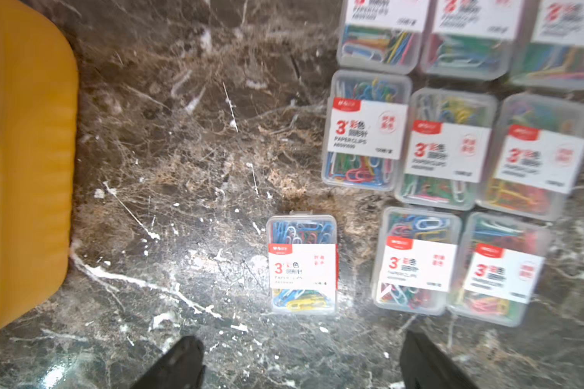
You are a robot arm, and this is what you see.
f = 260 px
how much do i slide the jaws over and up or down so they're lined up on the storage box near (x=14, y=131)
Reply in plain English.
Lining the jaws up with the storage box requires a translation of 175 millimetres to the left and 53 millimetres up.

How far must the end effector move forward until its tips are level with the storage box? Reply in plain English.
The gripper's remaining advance to be level with the storage box is 93 millimetres.

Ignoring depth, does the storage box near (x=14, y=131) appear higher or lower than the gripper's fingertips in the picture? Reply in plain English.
In the picture, the storage box near (x=14, y=131) appears higher than the gripper's fingertips.

